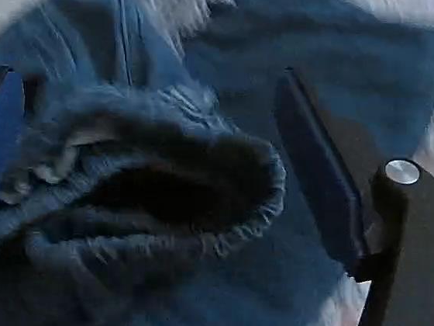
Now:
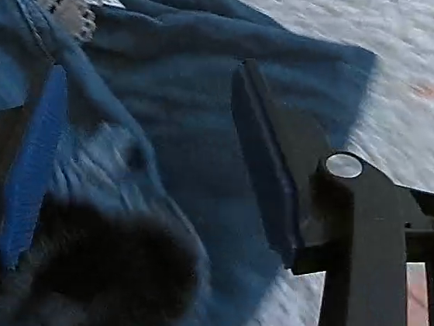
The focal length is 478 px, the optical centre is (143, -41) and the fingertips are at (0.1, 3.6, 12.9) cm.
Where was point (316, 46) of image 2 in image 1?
[403, 28]
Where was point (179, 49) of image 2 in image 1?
[285, 32]
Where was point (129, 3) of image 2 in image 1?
out of view
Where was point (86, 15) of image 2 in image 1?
[202, 10]
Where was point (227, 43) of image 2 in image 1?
[327, 26]
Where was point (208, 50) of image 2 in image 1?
[311, 32]
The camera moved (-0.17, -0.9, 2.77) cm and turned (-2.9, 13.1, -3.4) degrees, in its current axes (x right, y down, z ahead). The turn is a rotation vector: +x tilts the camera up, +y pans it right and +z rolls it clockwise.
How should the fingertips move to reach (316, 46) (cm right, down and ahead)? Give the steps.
In image 1: (403, 28)
Lens distortion: too large to triangulate
Depth: about 15.6 cm
Right of the camera: about 6.0 cm
Down from the camera: about 3.0 cm
From the fingertips = (right, down, depth) - fingertips = (6.0, 3.0, 15.6) - (0.1, 3.6, 12.9) = (5.9, -0.6, 2.7) cm
Between the fingers? no
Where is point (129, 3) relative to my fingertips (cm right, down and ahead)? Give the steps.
In image 1: out of view, so can't triangulate
Depth: about 18.7 cm
Right of the camera = (x - centre x) * depth / focal length = (129 - 143) * 18.7 / 478 = -0.5 cm
Down from the camera = (y - centre y) * depth / focal length = (3 - (-41)) * 18.7 / 478 = 1.7 cm
From the fingertips = (right, down, depth) - fingertips = (-0.5, 1.7, 18.7) - (0.1, 3.6, 12.9) = (-0.6, -1.9, 5.8) cm
Between the fingers? no
